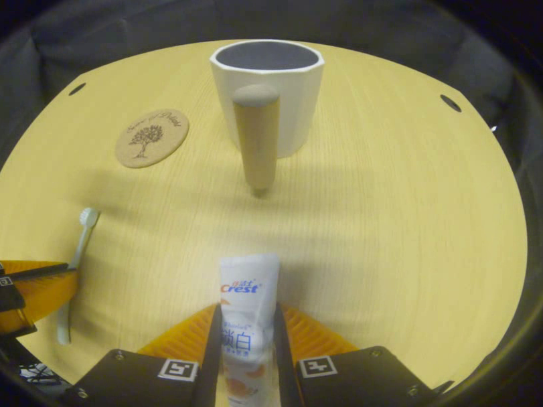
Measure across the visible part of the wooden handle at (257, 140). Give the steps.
Physical size ≈ 2.0 cm
Edge pixels: (238, 140), (277, 140)
Apparent size = 277 - 238 = 39 px
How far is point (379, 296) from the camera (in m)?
0.13
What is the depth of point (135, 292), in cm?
15.1
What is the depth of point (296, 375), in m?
0.06
